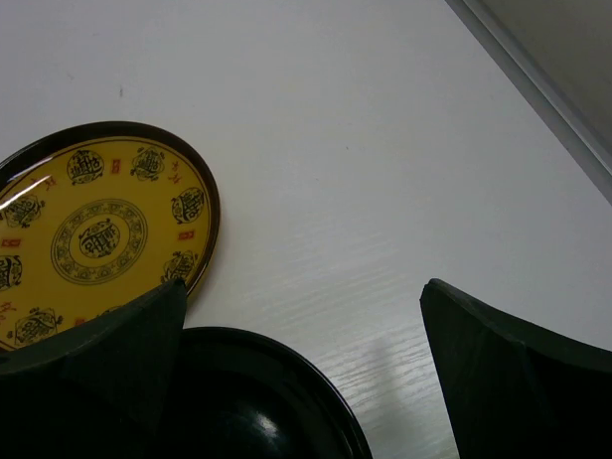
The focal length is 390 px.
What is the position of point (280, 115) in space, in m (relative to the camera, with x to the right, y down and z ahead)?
(-0.018, -0.079, 0.271)

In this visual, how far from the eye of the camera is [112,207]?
23.7 centimetres

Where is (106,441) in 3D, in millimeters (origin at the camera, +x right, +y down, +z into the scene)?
(-46, 49, 90)

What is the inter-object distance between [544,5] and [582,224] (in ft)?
0.704

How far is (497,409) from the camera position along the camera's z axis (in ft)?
0.299

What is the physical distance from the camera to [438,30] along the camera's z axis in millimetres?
312

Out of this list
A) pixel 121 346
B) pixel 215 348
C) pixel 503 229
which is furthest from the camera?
pixel 503 229

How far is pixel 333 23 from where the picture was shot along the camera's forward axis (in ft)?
1.049

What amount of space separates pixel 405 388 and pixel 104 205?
20.0 cm

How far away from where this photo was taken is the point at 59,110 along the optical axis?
0.917 feet

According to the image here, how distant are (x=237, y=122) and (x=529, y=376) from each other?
23.6cm

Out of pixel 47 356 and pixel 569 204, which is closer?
pixel 47 356

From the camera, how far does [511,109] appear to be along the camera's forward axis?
0.269 meters

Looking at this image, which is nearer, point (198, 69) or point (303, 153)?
point (303, 153)

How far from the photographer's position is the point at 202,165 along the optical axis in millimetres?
238

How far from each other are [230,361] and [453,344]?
106 mm

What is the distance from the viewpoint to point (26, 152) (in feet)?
0.800

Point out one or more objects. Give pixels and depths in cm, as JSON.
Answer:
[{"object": "amber plate", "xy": [95, 232], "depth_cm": 22.9}, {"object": "black plate", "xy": [249, 411], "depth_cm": 18.0}]
